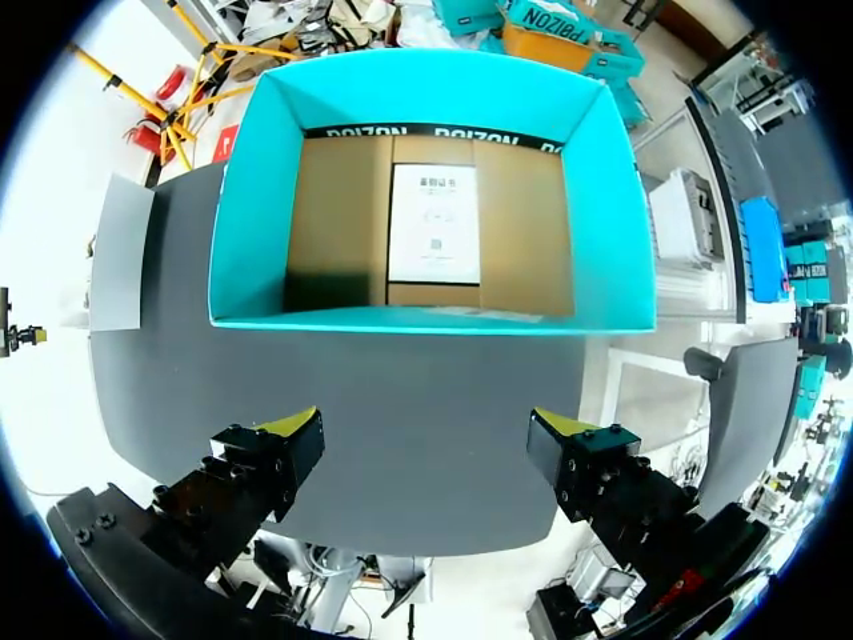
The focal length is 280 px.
- Could you tell me the width of the white sheet?
- Something like 115 millimeters.
- Find the depth of the teal shoebox.
- Close to 259 millimeters.
